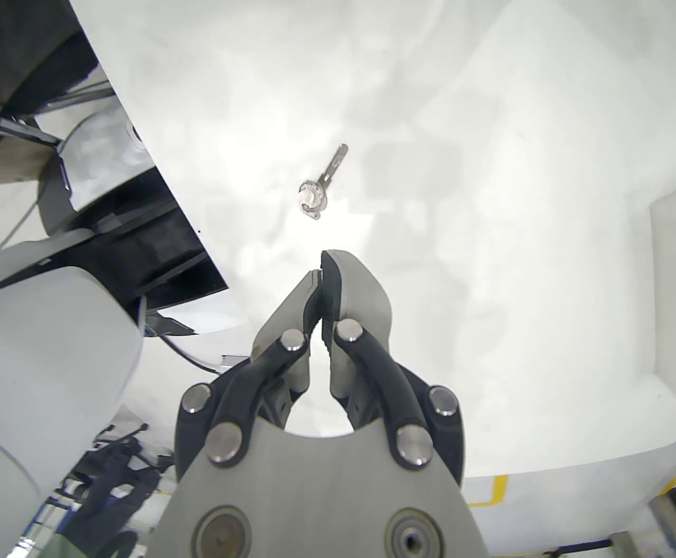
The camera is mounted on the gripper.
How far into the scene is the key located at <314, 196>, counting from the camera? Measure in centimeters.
Roughly 20.7 centimeters.
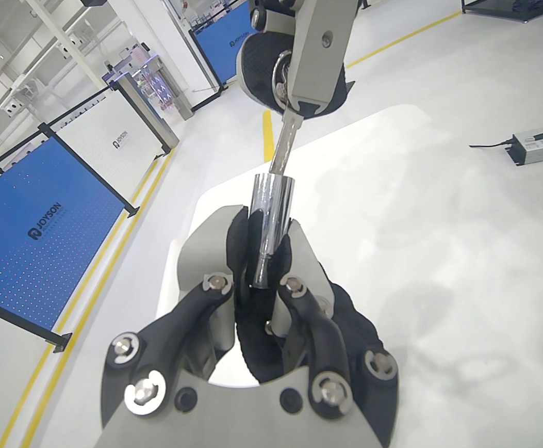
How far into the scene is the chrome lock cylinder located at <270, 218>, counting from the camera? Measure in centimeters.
Roughly 10.7 centimeters.
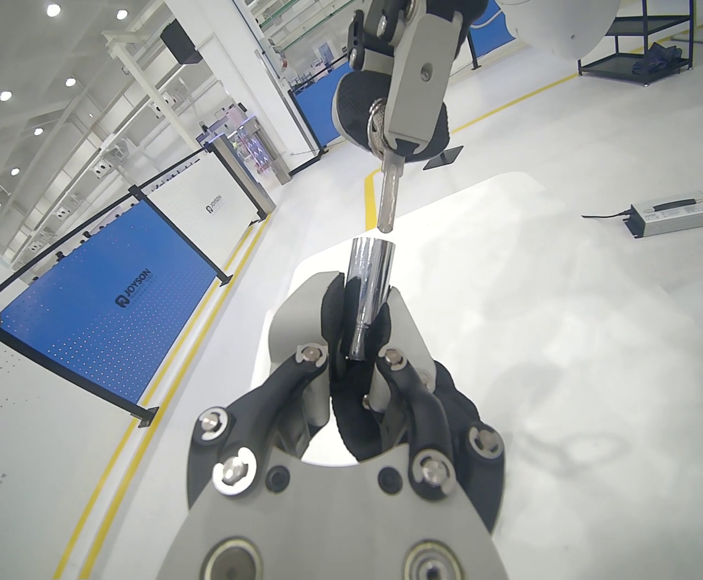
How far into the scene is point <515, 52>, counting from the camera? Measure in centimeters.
Roughly 343.7 centimeters.
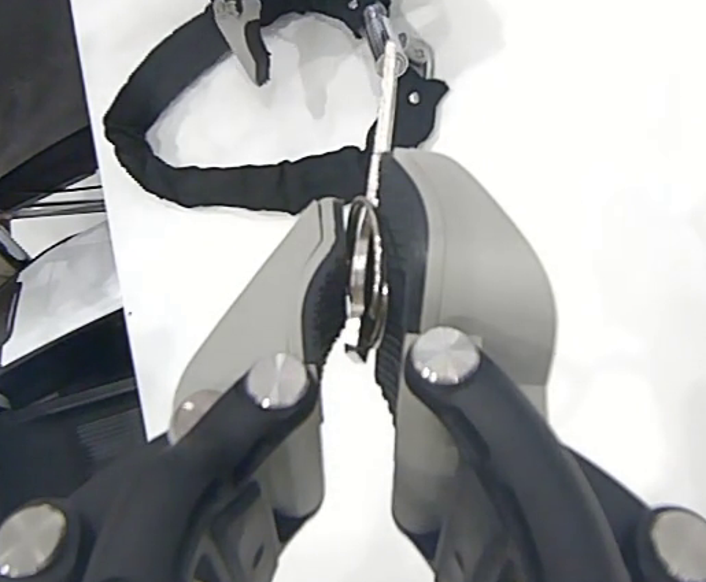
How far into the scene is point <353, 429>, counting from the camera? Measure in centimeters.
Roughly 39.3 centimeters.
